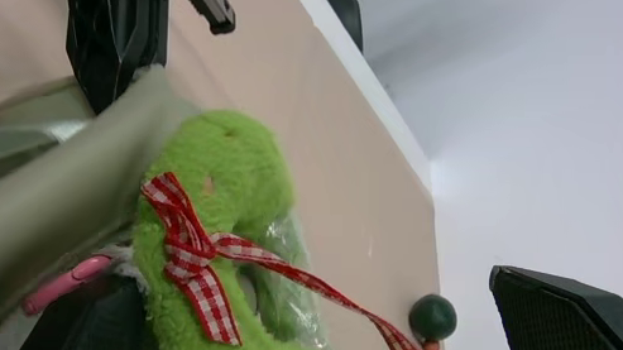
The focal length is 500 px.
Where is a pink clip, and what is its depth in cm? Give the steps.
Position in the image: (94, 267)
Edges: (23, 310), (109, 256)
Size in pixels = sqrt((109 - 23)**2 + (310 - 256)**2) = 102 px
Real size ~ 1.9 cm
Depth = focal length * real size / size in pixels = 500 * 1.9 / 102 = 9.3 cm
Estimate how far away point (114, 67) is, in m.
0.148
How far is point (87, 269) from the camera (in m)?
0.093
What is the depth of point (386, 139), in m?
0.767
